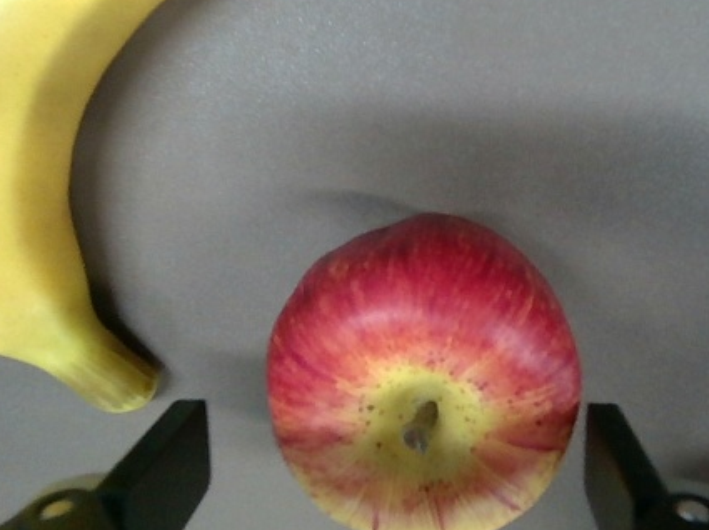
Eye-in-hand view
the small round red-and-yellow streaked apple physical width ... 6.7 centimetres
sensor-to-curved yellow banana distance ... 15.5 centimetres
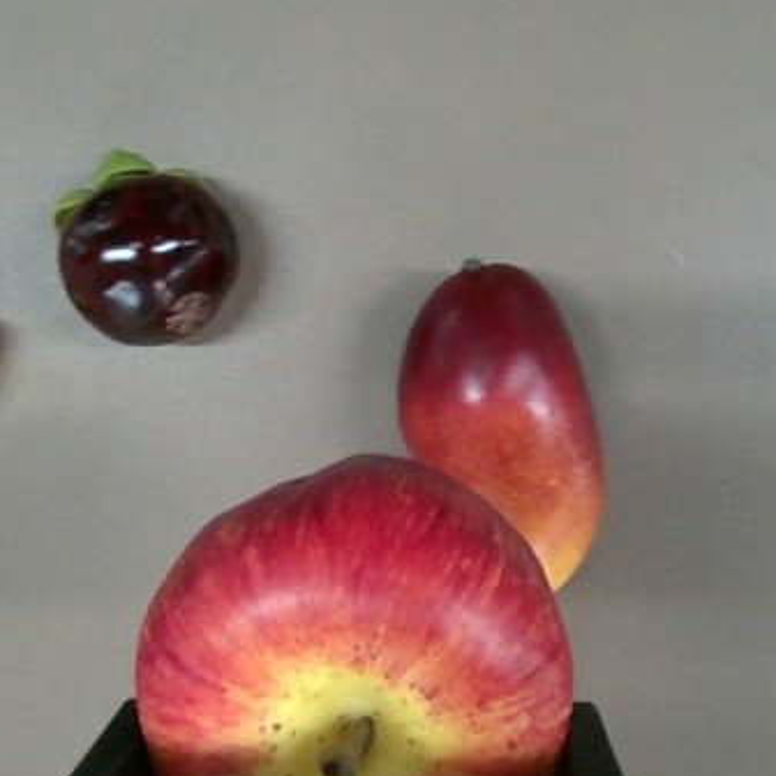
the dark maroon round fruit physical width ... 5.8 centimetres
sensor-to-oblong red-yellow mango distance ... 29.2 centimetres
